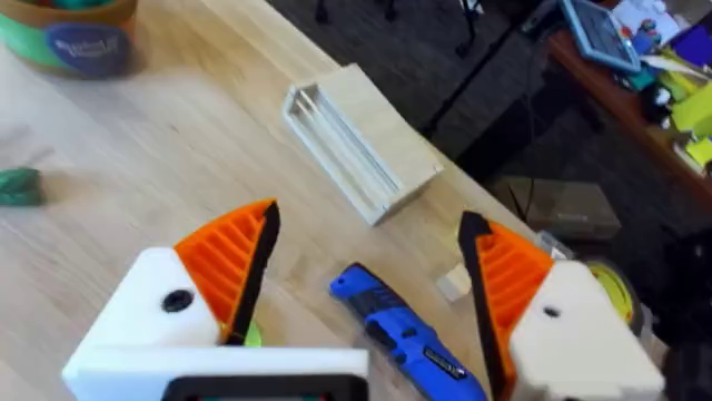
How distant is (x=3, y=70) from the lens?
40.7 cm

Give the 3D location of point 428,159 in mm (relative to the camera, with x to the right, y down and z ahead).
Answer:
(85, -43, 510)

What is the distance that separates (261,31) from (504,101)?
2067 mm

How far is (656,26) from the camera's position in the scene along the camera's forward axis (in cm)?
138.0

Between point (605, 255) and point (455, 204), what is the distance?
1852mm

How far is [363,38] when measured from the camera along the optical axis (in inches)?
84.41

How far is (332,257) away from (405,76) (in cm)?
183.1

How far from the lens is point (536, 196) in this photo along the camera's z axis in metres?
1.92

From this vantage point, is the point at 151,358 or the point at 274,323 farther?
the point at 274,323

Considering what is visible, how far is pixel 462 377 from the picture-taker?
393mm

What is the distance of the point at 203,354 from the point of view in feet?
0.37

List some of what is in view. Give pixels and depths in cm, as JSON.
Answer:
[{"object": "utility knife", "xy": [406, 333], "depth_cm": 39.8}, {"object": "pale wooden block", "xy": [356, 140], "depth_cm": 49.5}]

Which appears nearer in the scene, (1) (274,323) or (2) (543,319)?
(2) (543,319)

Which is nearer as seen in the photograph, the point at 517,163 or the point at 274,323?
the point at 274,323

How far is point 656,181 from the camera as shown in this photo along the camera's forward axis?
8.521ft

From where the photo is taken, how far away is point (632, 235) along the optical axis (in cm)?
220.0

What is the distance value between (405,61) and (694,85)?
1.27m

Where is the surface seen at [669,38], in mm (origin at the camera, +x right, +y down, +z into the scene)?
(1040, -527, 1371)
